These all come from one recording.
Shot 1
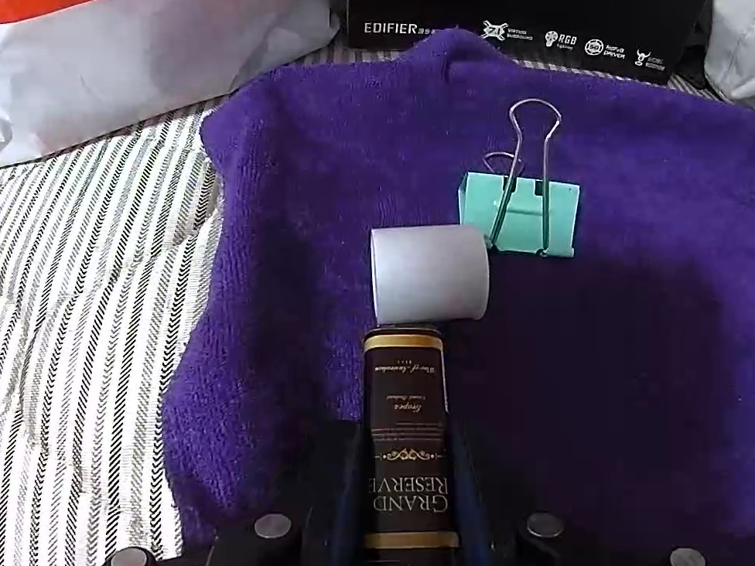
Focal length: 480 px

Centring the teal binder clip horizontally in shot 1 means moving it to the left.
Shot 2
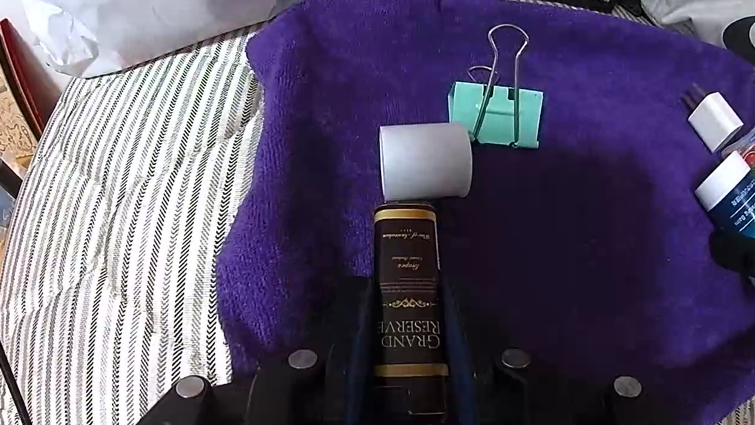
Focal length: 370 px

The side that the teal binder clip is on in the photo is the right.
